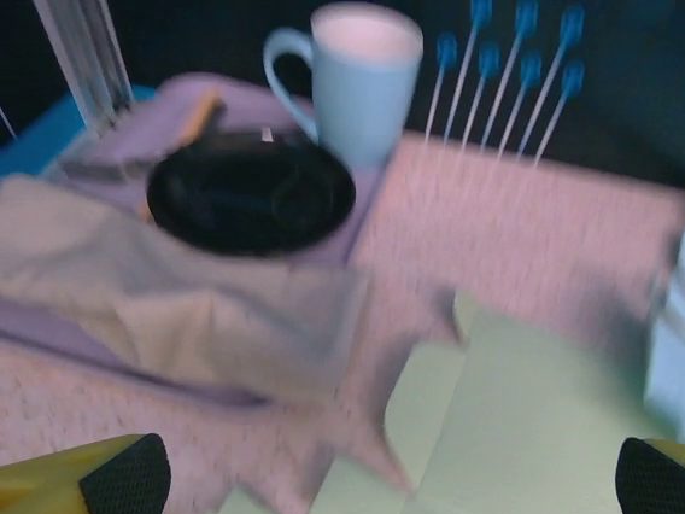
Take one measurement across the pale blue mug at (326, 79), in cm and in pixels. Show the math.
Actual size ≈ 11.6 cm
Opposite edges: (264, 64), (410, 101)
Apparent size = √((410 − 264)² + (101 − 64)²) = 151 px
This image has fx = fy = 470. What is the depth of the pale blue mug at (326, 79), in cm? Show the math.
Distance from the camera = focal length × actual size ÷ apparent size = 470 × 11.6 ÷ 151 = 36.1 cm
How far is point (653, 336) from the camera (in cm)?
33.1
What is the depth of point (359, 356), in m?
0.298
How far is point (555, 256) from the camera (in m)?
0.384
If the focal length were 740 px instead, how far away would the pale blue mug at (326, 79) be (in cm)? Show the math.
Distance from the camera = focal length × actual size ÷ apparent size = 740 × 11.6 ÷ 151 = 56.8 cm
